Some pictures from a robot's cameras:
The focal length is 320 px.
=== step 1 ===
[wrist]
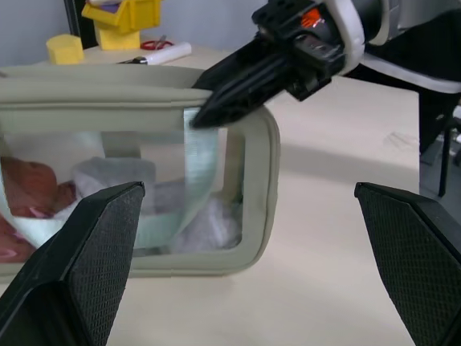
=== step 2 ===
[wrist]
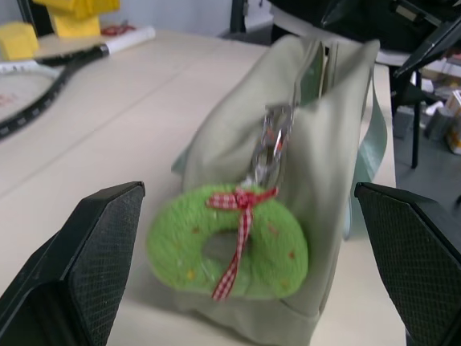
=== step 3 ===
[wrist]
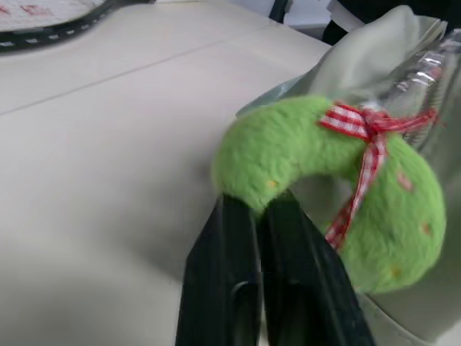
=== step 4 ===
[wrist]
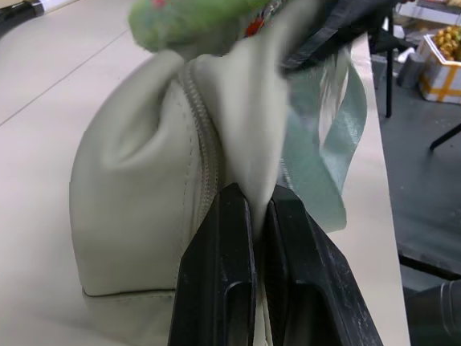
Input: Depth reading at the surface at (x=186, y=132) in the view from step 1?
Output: 20.6 cm
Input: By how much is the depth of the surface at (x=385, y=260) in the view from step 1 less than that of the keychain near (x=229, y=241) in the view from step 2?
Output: 6.1 cm
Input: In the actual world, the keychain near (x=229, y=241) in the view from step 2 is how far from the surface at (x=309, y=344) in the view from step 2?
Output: 9.8 cm
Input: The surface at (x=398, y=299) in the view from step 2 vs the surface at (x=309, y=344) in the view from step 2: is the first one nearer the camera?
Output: yes
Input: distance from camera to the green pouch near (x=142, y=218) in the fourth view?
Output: 10.5 cm
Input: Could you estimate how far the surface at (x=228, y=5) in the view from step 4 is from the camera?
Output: 11.0 cm
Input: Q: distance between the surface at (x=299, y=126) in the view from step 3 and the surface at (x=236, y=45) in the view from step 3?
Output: 49.4 cm
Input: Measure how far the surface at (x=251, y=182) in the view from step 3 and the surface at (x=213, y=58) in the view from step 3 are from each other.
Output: 41.6 cm
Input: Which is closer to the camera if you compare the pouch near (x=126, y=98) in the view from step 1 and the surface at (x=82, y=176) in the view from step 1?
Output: the pouch near (x=126, y=98) in the view from step 1
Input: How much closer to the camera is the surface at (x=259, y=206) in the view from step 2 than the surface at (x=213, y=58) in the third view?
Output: 31.9 cm
